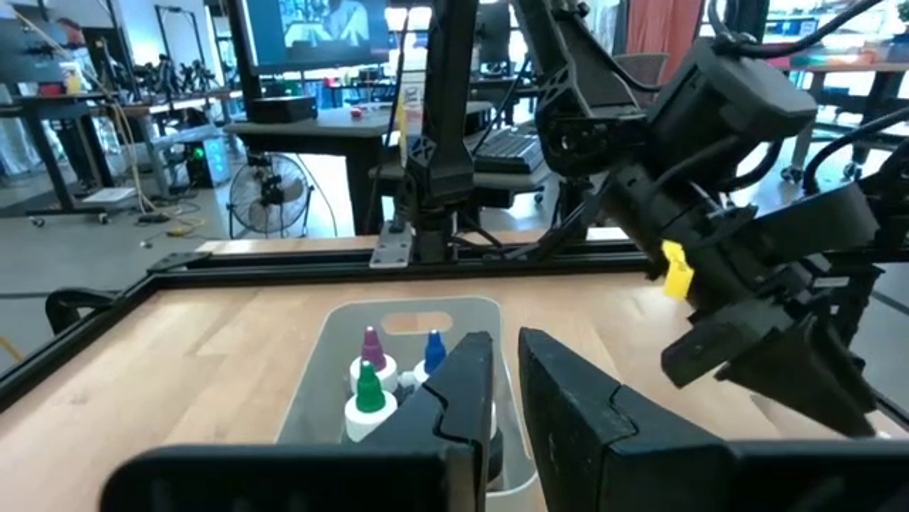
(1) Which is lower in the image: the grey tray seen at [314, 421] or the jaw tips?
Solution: In the image, the grey tray seen at [314, 421] appears lower than the jaw tips.
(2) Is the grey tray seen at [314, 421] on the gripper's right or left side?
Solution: Left, no doubt.
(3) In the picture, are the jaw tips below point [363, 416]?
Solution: No.
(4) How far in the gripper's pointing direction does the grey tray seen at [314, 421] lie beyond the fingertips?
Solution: 14.0 cm in the pointing direction.
